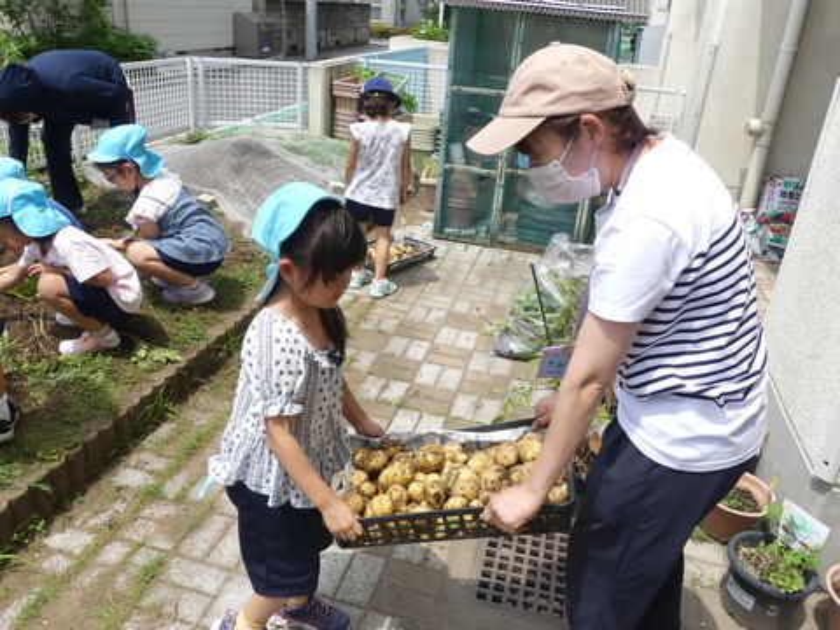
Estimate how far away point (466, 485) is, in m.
2.45
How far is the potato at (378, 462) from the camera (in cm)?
261.4
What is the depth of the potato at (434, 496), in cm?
245.1
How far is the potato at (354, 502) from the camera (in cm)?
244.3
